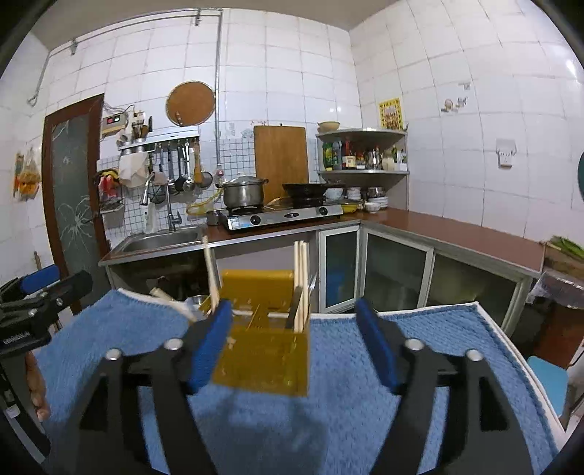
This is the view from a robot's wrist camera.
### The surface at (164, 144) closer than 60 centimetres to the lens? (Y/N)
N

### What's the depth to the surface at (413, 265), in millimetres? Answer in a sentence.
Seen from the camera, the surface at (413, 265) lies at a depth of 1048 millimetres.

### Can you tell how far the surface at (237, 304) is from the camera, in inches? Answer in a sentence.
In camera coordinates, the surface at (237, 304) has a depth of 12.4 inches.

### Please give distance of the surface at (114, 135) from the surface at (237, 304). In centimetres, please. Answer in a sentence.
The surface at (114, 135) and the surface at (237, 304) sit about 163.9 centimetres from each other.

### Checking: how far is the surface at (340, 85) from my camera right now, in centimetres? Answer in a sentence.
Relative to the camera, the surface at (340, 85) sits at a depth of 171.5 centimetres.

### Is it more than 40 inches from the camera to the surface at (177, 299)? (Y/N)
Y

